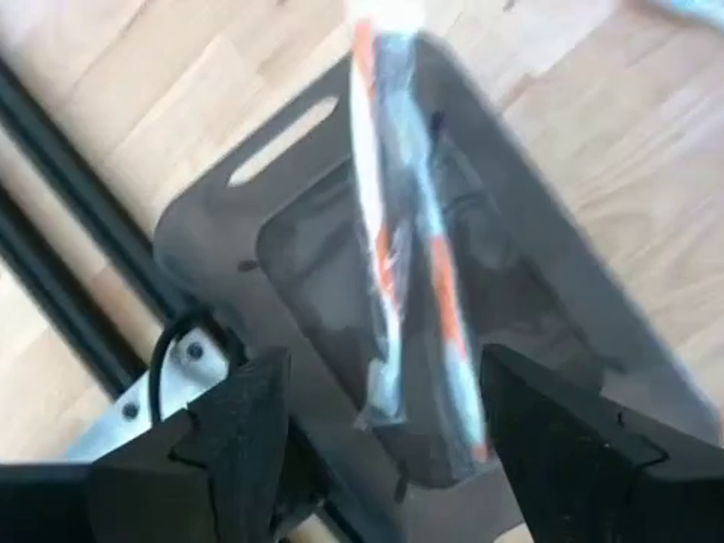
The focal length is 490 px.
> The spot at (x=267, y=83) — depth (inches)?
Roughly 10in
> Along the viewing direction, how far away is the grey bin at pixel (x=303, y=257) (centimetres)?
Roughly 27cm
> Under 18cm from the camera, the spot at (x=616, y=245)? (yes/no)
No
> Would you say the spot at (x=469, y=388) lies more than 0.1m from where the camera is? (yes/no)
Yes
